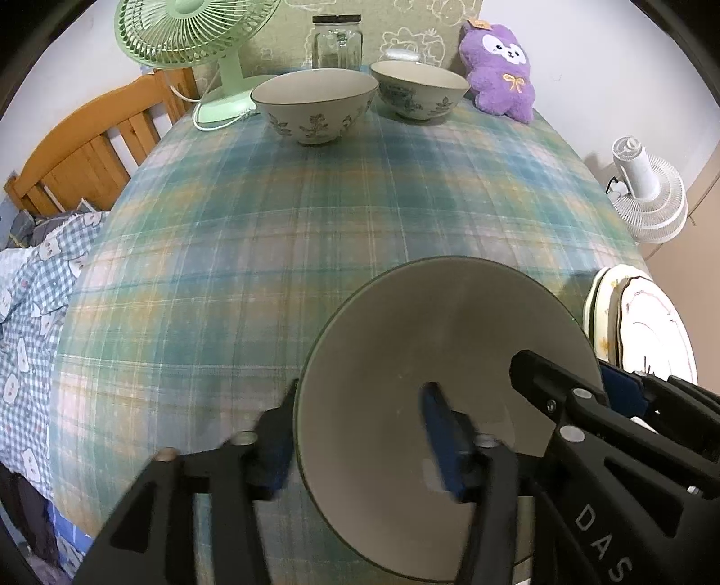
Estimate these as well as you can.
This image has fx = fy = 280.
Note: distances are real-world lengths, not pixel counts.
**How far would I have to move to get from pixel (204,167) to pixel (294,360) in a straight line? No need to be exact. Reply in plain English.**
Approximately 25cm.

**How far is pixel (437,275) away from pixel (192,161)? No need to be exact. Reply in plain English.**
Roughly 32cm.

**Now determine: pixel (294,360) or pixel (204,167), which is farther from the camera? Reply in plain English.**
Farther: pixel (204,167)

